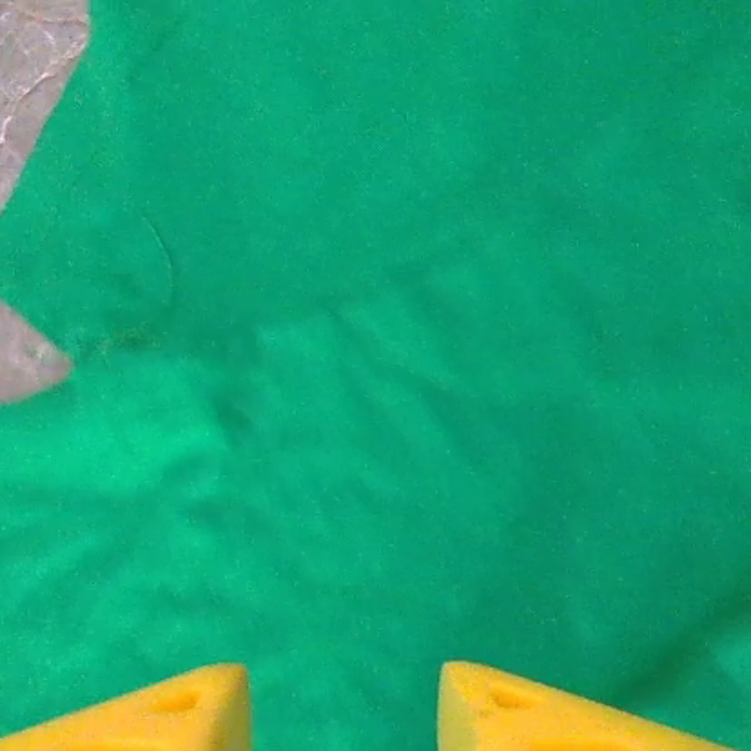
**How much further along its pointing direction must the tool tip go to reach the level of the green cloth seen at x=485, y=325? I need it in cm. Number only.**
9.6

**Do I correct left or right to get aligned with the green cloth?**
right

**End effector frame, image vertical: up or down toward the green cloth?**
up

